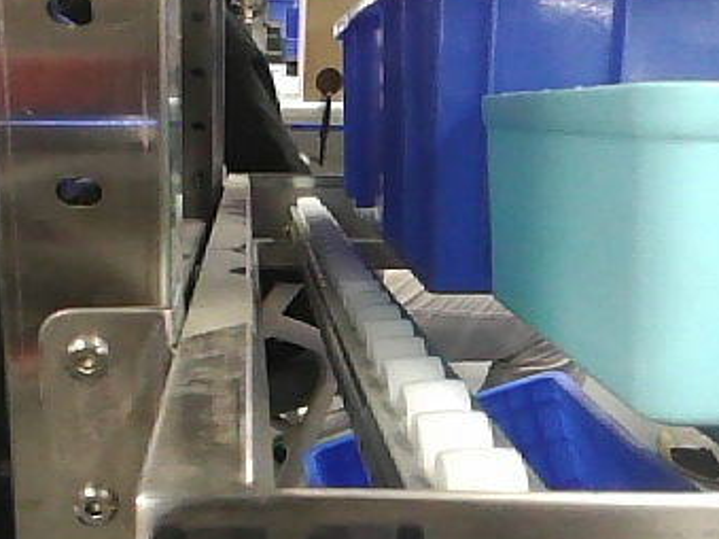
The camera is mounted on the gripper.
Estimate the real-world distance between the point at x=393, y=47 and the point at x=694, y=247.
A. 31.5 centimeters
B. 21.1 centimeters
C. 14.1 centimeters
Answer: A
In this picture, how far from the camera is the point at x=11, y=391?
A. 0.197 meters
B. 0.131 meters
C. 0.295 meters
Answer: C
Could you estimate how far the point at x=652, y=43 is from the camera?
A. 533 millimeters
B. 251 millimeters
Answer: A
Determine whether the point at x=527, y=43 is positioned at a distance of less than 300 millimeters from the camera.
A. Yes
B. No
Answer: B
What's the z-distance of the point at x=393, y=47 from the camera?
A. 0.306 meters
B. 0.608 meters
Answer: B
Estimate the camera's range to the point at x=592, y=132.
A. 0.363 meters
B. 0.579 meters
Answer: A
